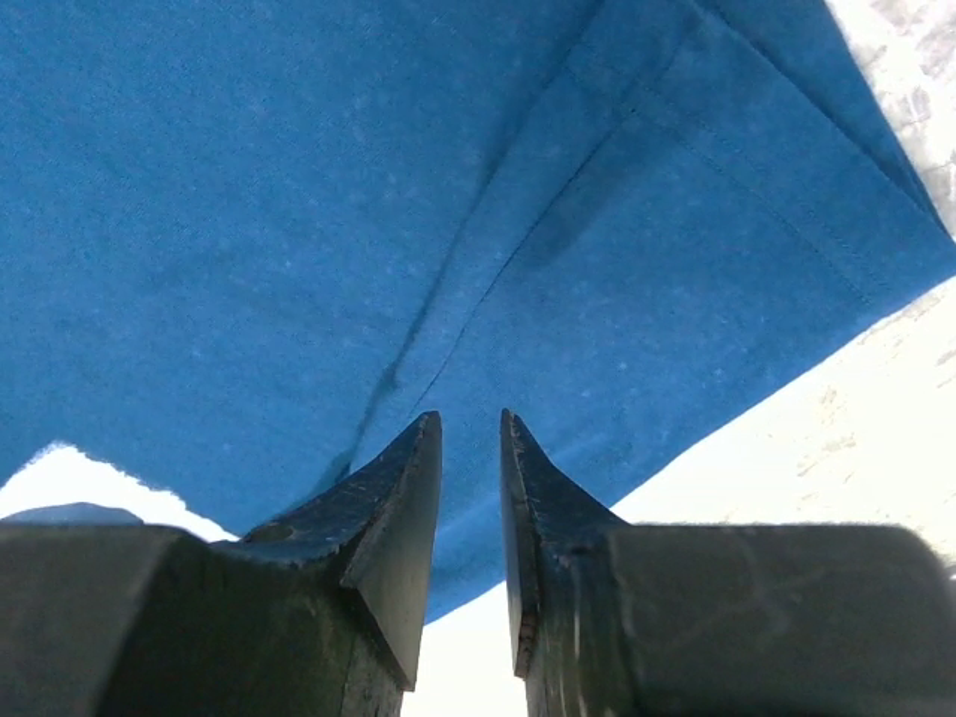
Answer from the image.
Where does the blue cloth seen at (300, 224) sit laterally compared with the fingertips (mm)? left: 49 millimeters
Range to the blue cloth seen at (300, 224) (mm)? approximately 168 millimeters
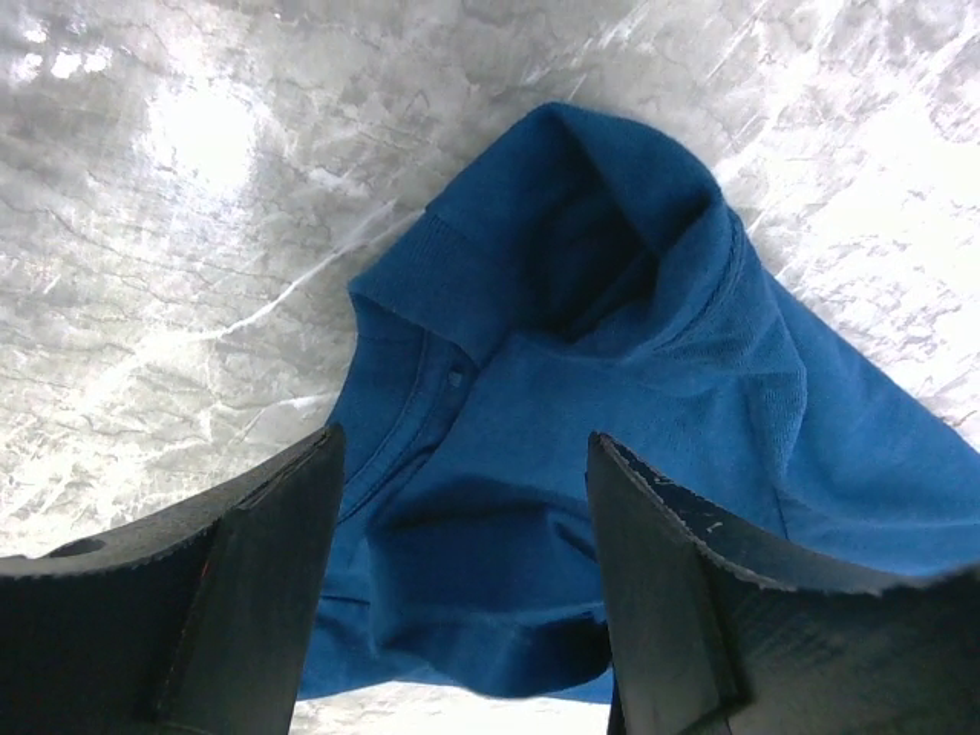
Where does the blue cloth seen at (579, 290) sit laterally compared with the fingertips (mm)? right: 29 millimeters
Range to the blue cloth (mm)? approximately 156 millimeters
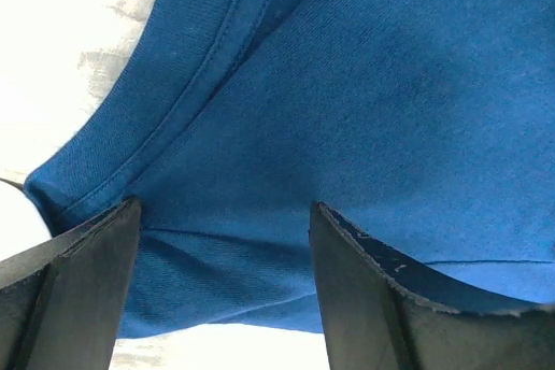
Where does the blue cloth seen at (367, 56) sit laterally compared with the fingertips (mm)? right: 42 millimeters
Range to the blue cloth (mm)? approximately 120 millimeters
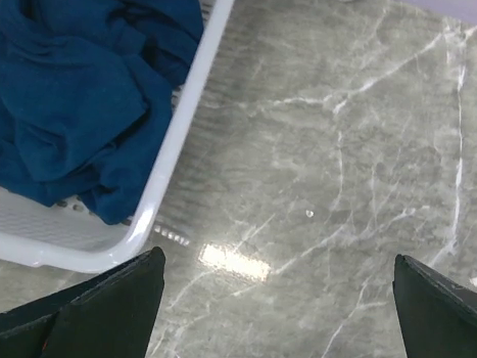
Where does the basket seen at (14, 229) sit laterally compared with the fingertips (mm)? left: 204 millimeters
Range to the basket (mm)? approximately 296 millimeters
